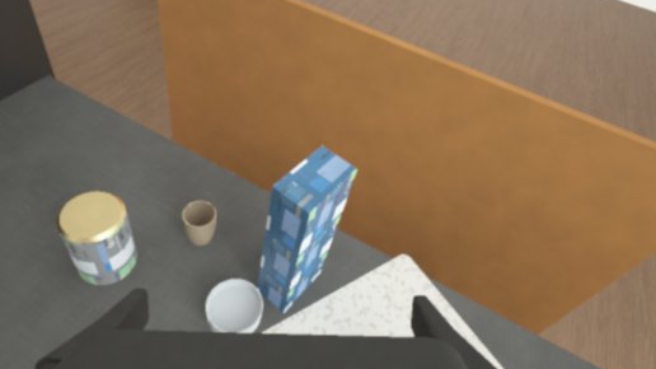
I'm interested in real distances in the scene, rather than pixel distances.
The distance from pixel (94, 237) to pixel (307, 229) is 24.6 centimetres.
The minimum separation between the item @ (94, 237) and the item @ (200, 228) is 6.6 centimetres.
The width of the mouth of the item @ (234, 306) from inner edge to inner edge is 6.8 centimetres.
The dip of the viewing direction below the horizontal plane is 48°.
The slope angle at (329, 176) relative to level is 0°.
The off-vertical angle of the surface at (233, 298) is 90°.
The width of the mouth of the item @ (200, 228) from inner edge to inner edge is 4.1 centimetres.
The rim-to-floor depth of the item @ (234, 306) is 1.7 centimetres.
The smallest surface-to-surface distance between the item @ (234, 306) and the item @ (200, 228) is 7.0 centimetres.
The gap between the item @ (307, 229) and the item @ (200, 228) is 9.6 centimetres.
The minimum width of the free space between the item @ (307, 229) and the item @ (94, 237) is 16.8 centimetres.
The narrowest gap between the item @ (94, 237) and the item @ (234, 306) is 11.4 centimetres.
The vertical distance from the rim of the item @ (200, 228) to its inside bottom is 4.8 centimetres.
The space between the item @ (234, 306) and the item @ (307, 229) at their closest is 0.6 centimetres.
